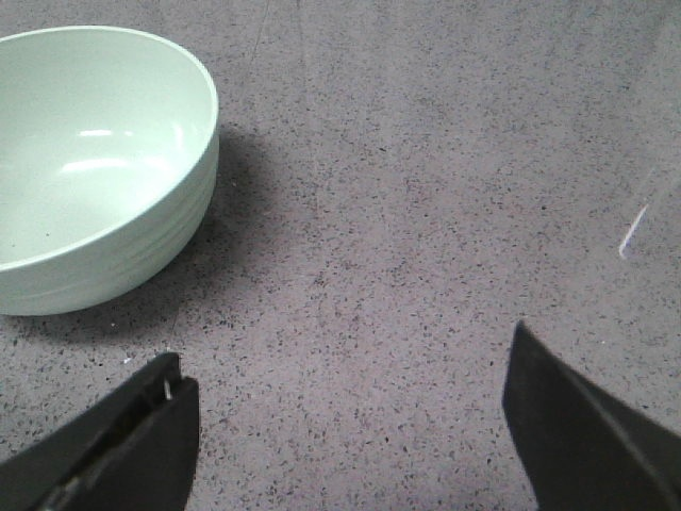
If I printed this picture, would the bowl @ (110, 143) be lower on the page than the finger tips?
Nope.
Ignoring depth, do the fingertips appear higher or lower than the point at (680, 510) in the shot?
In the shot, the fingertips appear higher than the point at (680, 510).
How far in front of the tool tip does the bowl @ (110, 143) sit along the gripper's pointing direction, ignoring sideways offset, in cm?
Around 27.6 centimetres forward.
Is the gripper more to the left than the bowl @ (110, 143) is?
Nope.
